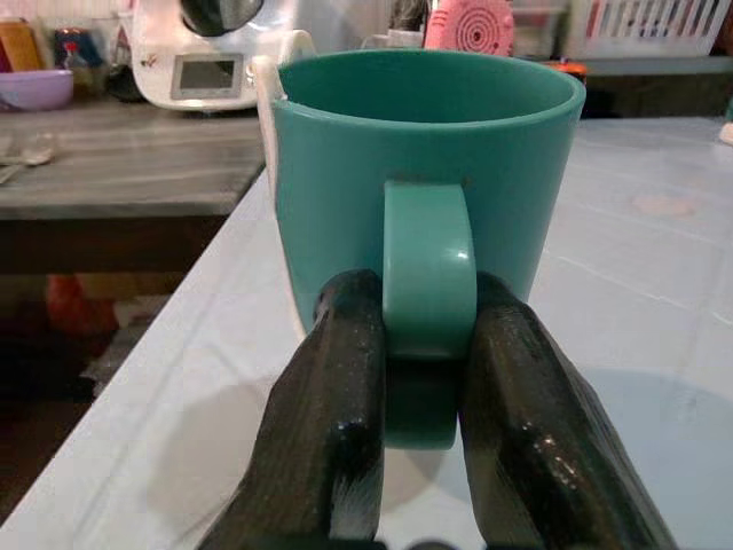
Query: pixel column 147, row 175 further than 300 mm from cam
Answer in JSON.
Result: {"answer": true}
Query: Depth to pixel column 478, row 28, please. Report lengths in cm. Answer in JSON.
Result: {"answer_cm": 64.8}
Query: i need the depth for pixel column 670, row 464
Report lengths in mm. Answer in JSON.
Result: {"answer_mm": 180}
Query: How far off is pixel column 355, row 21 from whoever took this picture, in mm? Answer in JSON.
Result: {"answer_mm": 1028}
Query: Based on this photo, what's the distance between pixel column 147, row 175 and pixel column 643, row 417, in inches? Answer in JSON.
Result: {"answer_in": 20.6}
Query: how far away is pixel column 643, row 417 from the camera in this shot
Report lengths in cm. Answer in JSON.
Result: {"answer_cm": 20.0}
